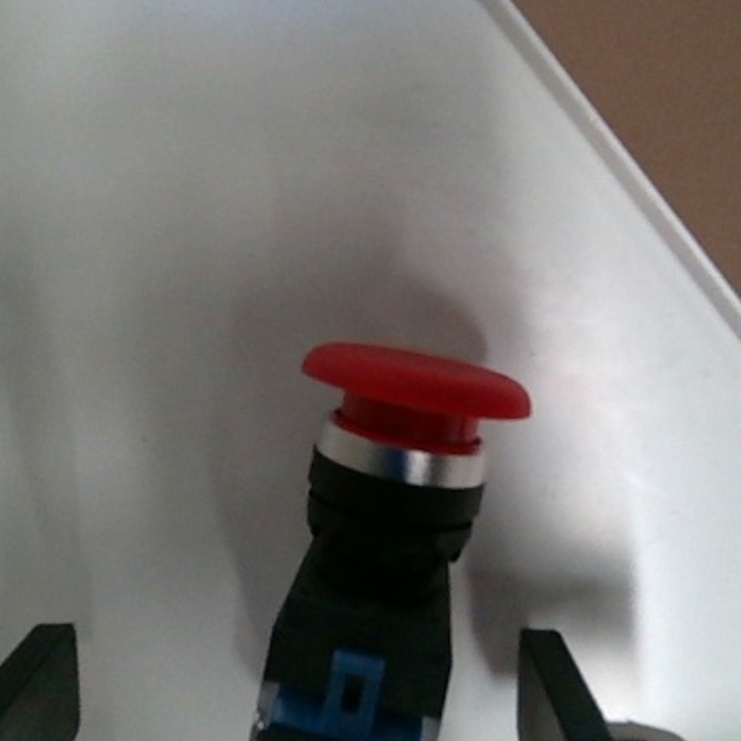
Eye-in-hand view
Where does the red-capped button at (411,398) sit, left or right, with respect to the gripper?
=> Right
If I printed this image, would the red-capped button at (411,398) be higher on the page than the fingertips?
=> Yes
